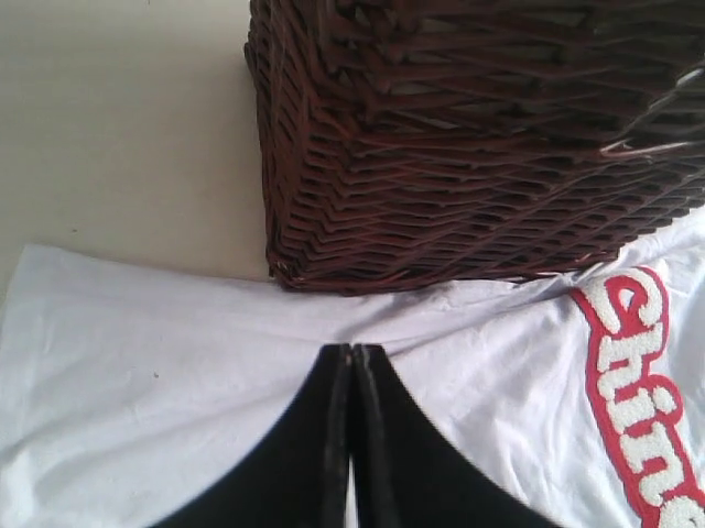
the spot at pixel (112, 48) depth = 0.427 m.
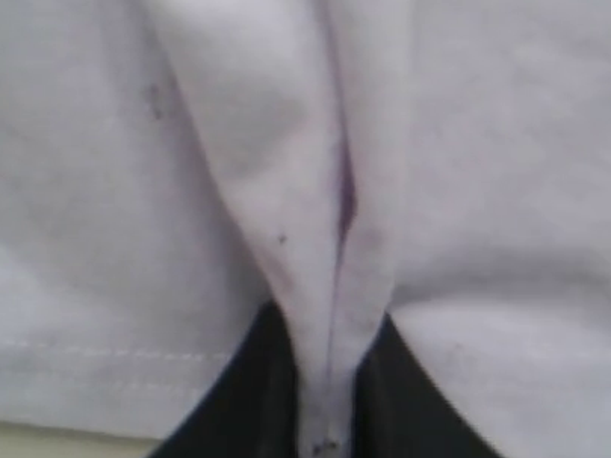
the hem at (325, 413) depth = 0.101 m.
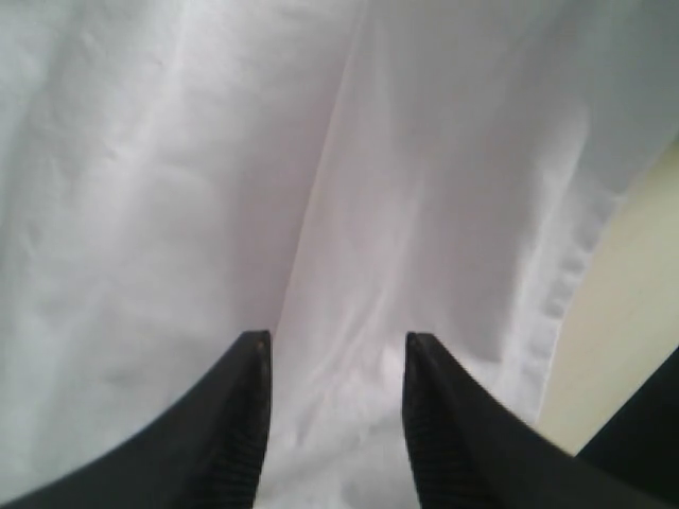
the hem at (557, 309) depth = 0.239 m.
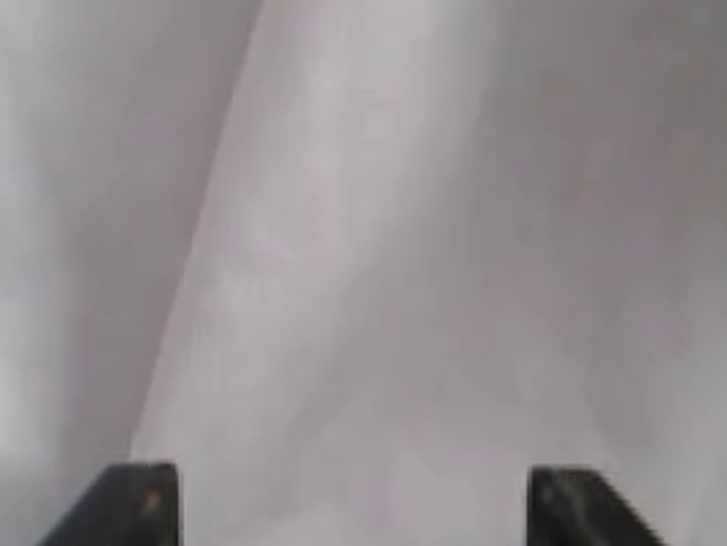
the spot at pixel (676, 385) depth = 0.232 m.
